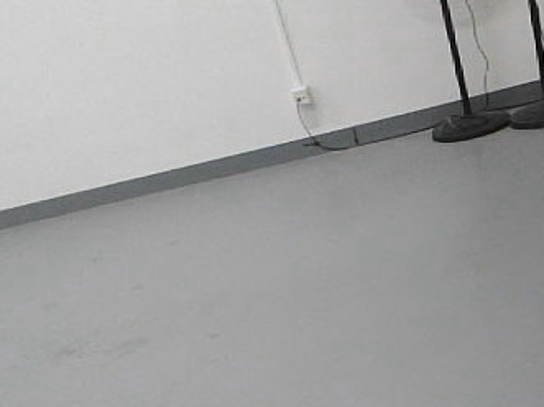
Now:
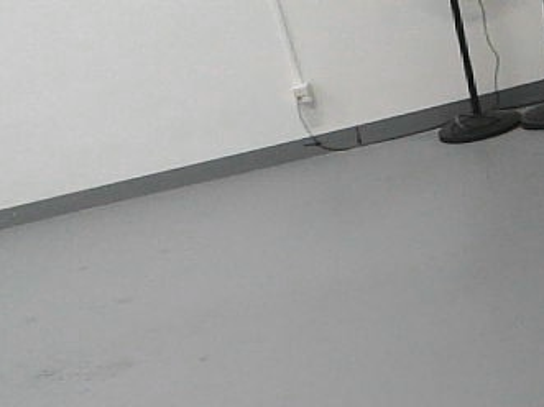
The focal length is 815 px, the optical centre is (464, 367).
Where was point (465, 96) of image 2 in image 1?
[457, 97]
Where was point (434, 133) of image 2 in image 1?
[428, 133]
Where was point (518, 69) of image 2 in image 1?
[507, 72]
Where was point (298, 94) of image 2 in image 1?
[297, 96]
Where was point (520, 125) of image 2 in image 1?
[509, 125]
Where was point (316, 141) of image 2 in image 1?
[315, 141]
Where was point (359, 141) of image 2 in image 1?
[356, 141]
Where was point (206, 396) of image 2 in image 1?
[214, 368]
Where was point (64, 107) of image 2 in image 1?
[76, 109]
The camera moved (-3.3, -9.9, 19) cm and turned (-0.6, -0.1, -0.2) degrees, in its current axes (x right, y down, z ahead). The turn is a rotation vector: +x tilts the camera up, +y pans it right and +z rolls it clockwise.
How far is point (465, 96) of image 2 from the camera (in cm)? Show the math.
In image 1: (457, 97)
Lens distortion: small
Corrected for the turn = (457, 97) rotated by (0.6, 0.1, 0.2) degrees = (459, 87)
Parallax in y = 87 - 96 = -9 px, too small to triangulate
Depth ~ 387.8 cm
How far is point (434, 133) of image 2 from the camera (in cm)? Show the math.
In image 1: (428, 133)
Lens distortion: small
Corrected for the turn = (428, 133) rotated by (0.6, 0.1, 0.2) degrees = (430, 124)
Parallax in y = 124 - 133 = -9 px, too small to triangulate
Depth ~ 385.7 cm
